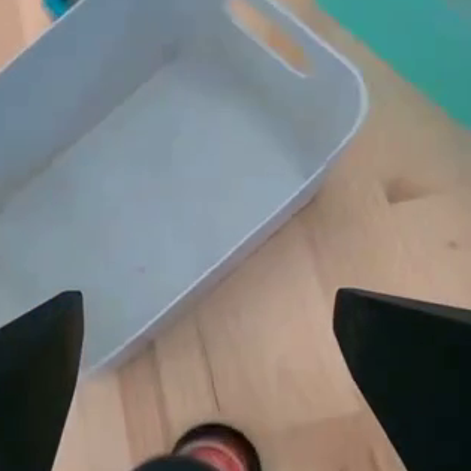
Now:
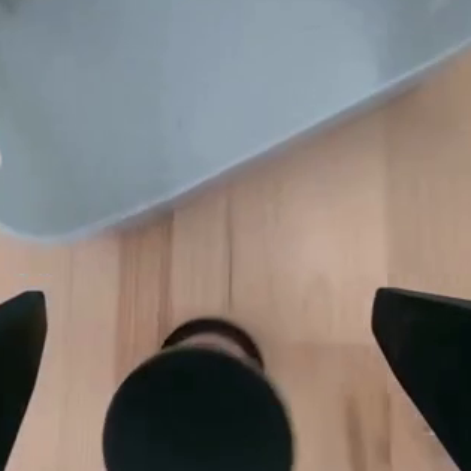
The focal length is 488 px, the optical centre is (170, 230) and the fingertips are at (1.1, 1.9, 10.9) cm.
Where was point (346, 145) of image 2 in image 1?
[277, 251]
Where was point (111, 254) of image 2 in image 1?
[112, 390]
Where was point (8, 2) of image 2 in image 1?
out of view
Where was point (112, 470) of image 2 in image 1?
out of view
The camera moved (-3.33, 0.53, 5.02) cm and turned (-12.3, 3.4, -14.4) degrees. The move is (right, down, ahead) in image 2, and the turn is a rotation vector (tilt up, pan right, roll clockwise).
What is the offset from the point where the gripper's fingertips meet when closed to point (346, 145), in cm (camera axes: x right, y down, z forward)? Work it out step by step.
Match in image 1: (277, 251)
Lens distortion: small
With the camera's turn undone = (277, 251) rotated by (12.3, -3.4, 14.4) degrees = (253, 169)
Shift in x = 253 − 346 = -93 px
Pixels from centre = 253 − 170 = 83 px
Depth = (focal length × move right − pixels from centre × move ahead) ÷ shift = (488 × (-3.33) − 83 × 5.02) ÷ (-93) = (-1625.04 − 416.66) ÷ (-93) = -2041.7 ÷ (-93) = 22.0 cm
Right of the camera = (x − centre x) × depth ÷ focal length = (346 − 170) × 22.0 ÷ 488 = 7.9 cm
Down from the camera = (y − centre y) × depth ÷ focal length = (145 − 230) × 22.0 ÷ 488 = -3.8 cm
Offset = (right, down, depth) − fingertips = (7.9, -3.8, 22.0) − (1.1, 1.9, 10.9) = (6.8, -5.7, 11.1) cm
Would the fingertips close on that exact spot? no
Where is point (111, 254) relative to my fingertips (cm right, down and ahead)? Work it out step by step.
Match in image 1: (112, 390)
Lens distortion: small
With the camera's turn undone = (112, 390) rotated by (12.3, -3.4, 14.4) degrees = (62, 260)
Shift in x = 62 − 111 = -49 px
Pixels from centre = 62 − 170 = -108 px
Depth = (focal length × move right − pixels from centre × move ahead) ÷ shift = (488 × (-3.33) − (-108) × 5.02) ÷ (-49) = (-1625.04 − (-542.16)) ÷ (-49) = -1082.88 ÷ (-49) = 22.1 cm
Right of the camera = (x − centre x) × depth ÷ focal length = (111 − 170) × 22.1 ÷ 488 = -2.7 cm
Down from the camera = (y − centre y) × depth ÷ focal length = (254 − 230) × 22.1 ÷ 488 = 1.1 cm
Offset = (right, down, depth) − fingertips = (-2.7, 1.1, 22.1) − (1.1, 1.9, 10.9) = (-3.8, -0.8, 11.2) cm
Would the fingertips close on that exact spot? no
